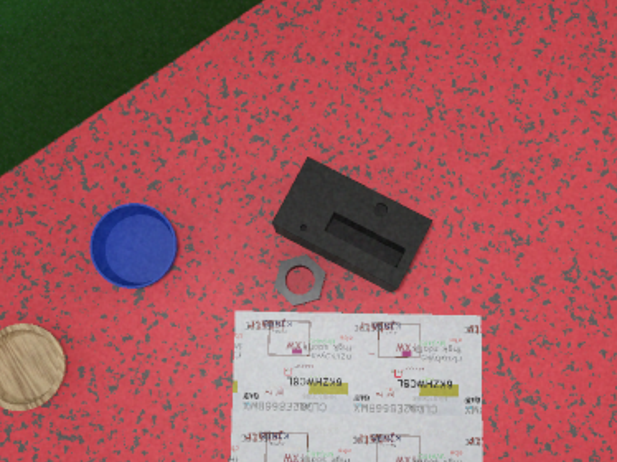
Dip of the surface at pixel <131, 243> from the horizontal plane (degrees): 0
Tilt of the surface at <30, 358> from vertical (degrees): 90
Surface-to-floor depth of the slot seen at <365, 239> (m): 0.03
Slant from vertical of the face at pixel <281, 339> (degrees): 90
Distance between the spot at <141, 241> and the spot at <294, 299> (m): 0.14
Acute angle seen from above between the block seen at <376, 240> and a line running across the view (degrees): 28
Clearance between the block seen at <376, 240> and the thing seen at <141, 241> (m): 0.08
